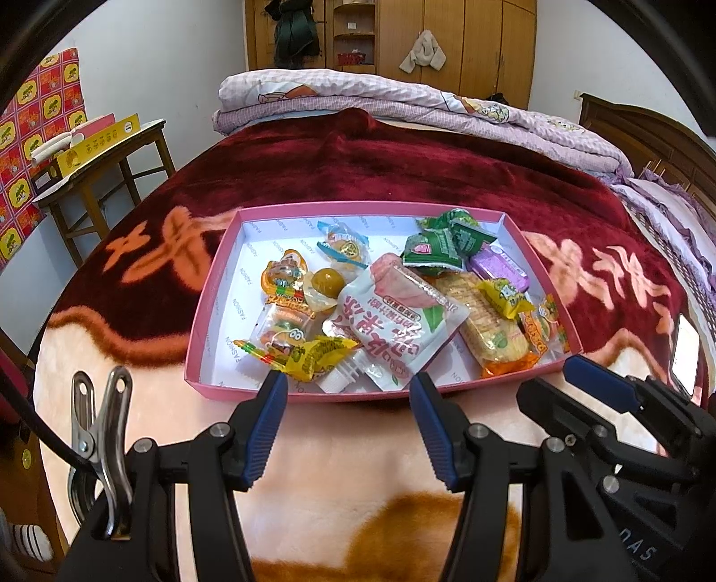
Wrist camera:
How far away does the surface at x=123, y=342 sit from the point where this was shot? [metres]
Around 0.182 metres.
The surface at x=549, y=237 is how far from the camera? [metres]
It's roughly 0.277 metres from the lens.
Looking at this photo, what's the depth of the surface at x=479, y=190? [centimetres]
The depth is 37.5 centimetres.
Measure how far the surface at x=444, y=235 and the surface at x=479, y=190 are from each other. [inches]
approx 10.3 inches
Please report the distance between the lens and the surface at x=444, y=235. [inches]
Roughly 7.6 inches from the viewpoint.
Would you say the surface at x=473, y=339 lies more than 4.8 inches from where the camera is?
Yes.
